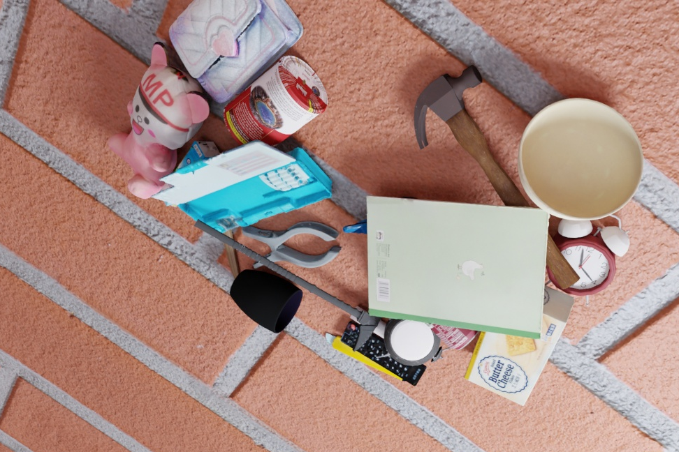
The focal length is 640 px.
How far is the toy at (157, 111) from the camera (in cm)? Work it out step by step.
Opposite edges: (185, 72), (129, 190)
True span parallel to the image plane ≈ 19.1 cm
Apparent span = √((185 − 129)² + (190 − 72)²) = 131 px
Depth = focal length × true span ÷ apparent span = 640 × 19.1 ÷ 131 = 93.3 cm
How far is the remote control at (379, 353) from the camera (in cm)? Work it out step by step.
Opposite edges: (342, 333), (420, 378)
True span parallel to the image plane ≈ 15.1 cm
Apparent span = √((420 − 342)² + (378 − 333)²) = 90 px
Depth = focal length × true span ÷ apparent span = 640 × 15.1 ÷ 90 = 107.4 cm
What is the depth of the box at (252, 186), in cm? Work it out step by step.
Opposite edges: (167, 204), (313, 160)
True span parallel to the image plane ≈ 22.2 cm
Apparent span = √((313 − 167)² + (204 − 160)²) = 152 px
Depth = focal length × true span ÷ apparent span = 640 × 22.2 ÷ 152 = 93.5 cm
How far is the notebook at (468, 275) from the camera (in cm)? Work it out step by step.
Opposite edges: (366, 267), (546, 267)
True span parallel to the image plane ≈ 24.6 cm
Apparent span = 546 − 366 = 180 px
Depth = focal length × true span ÷ apparent span = 640 × 24.6 ÷ 180 = 87.5 cm
